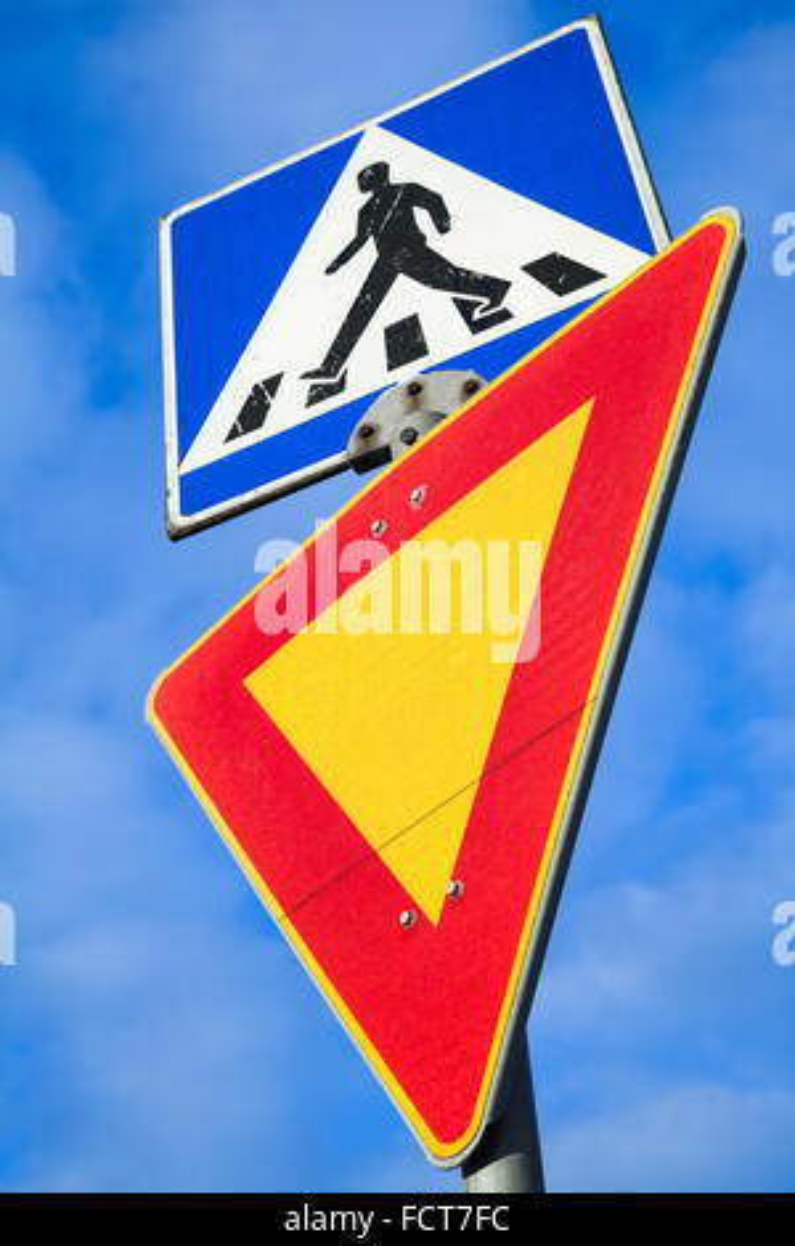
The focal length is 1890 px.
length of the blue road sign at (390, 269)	0.65 m
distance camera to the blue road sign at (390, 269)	2.16 m
